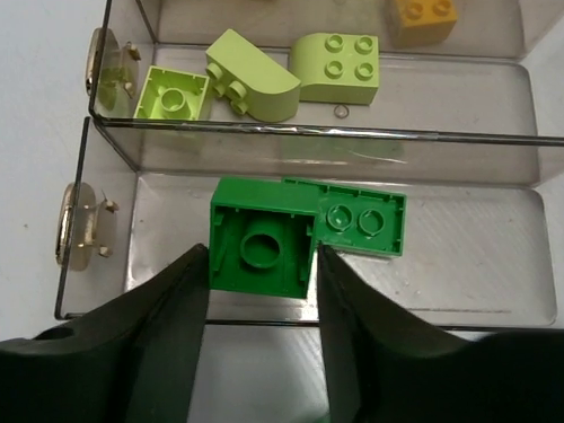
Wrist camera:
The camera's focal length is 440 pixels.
Prompt: Where would you grab the green brick at column 174, row 95, its right or left side, to pull it in toward the middle of the image?
Response: Right

Prompt: Pick the item nearer the photo's left edge: the lime green lego at column 262, row 89 or the green brick at column 174, row 95?
Response: The green brick

